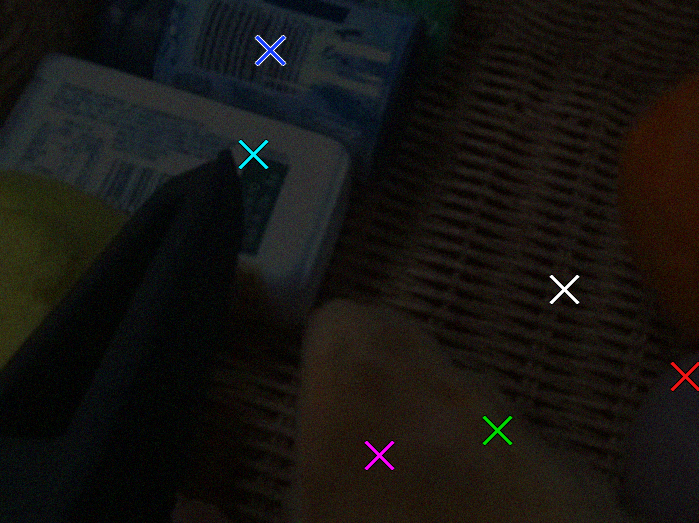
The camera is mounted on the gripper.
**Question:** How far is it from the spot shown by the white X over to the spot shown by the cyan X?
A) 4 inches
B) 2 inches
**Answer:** A)

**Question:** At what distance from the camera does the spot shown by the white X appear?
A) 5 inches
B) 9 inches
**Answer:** B)

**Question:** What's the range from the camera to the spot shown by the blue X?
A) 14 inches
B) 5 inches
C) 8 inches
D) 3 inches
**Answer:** C)

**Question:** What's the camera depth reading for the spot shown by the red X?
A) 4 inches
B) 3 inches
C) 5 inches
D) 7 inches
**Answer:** D)

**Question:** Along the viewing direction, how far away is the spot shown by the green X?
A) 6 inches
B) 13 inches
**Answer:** A)

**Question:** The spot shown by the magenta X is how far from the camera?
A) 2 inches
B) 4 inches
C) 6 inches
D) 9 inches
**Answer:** C)

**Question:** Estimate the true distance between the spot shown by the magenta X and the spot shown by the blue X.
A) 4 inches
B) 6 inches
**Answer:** A)

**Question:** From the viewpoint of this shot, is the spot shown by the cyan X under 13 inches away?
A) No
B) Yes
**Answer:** B)

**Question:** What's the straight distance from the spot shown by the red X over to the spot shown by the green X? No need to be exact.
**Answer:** 2 inches

